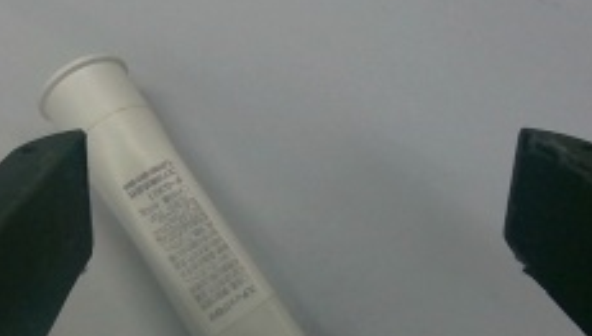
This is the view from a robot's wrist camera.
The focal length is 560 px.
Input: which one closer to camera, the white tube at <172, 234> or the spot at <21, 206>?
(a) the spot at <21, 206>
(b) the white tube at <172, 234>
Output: (a)
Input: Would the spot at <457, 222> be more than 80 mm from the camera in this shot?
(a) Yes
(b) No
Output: (a)
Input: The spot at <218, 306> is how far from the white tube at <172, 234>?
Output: 19 mm.
